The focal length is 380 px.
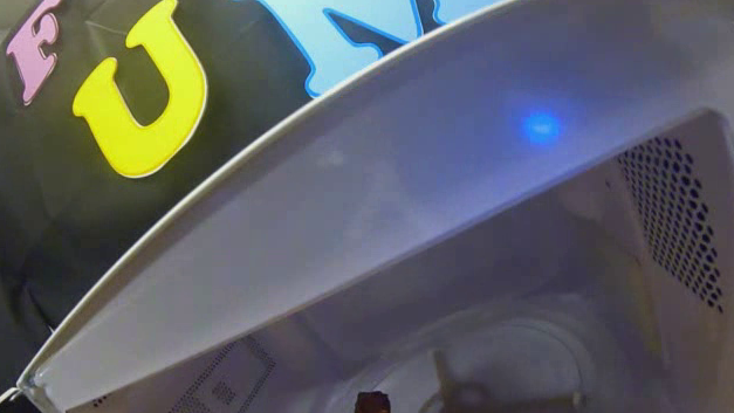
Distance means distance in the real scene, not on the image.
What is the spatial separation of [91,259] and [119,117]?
31.8 centimetres

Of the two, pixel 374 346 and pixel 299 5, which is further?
pixel 299 5

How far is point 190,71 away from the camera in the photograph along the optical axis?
0.530 m

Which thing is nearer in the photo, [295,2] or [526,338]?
[526,338]

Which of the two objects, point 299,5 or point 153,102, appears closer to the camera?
point 299,5

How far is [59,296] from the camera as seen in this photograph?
0.631m

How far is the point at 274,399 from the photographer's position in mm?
263

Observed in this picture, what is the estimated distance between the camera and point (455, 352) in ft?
0.890

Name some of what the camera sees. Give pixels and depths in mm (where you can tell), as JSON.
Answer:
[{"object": "small grille", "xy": [220, 392], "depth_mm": 222}, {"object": "white microwave", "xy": [666, 69]}, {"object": "glass turntable", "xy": [537, 387]}, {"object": "perforated vent panel", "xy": [672, 218]}]

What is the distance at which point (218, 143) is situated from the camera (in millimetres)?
539

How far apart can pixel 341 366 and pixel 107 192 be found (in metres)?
0.565

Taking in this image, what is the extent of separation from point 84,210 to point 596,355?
812 mm

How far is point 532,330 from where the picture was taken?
248mm

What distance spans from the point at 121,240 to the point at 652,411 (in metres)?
0.763

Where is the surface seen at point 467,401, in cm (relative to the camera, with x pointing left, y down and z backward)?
(-6.8, 14.6, -21.6)

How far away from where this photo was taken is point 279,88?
0.504m

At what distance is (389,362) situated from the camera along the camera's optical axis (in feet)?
1.008

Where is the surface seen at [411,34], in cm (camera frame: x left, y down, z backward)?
(-5.5, -26.0, -45.0)
